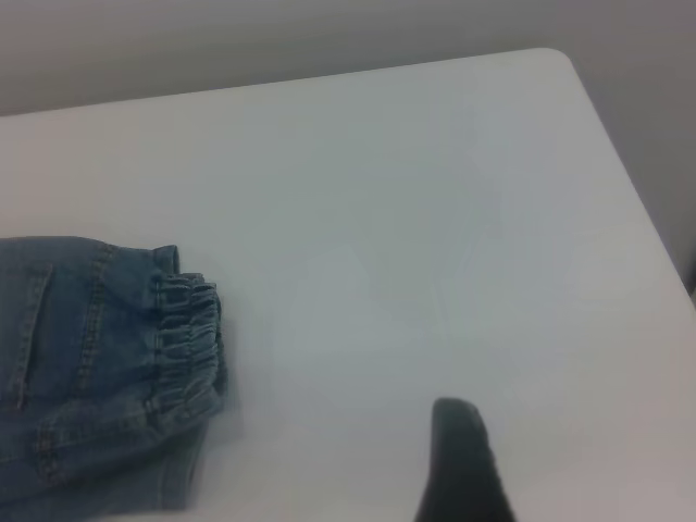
quick check: the surface at (237, 376) or the surface at (510, 27) closer to cam? Answer in JSON.
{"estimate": "surface at (237, 376)"}
quick check: the surface at (297, 61) or the surface at (261, 161) closer to cam? Answer in JSON.
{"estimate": "surface at (261, 161)"}
quick check: the surface at (273, 225) or the surface at (488, 60) closer to cam? Answer in JSON.
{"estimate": "surface at (273, 225)"}
From the camera, how far is the surface at (378, 359) in cm? Answer in JSON.
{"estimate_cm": 49.4}
Can you measure the surface at (237, 376) to the surface at (488, 60) in cm? Answer in JSON.
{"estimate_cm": 44.4}
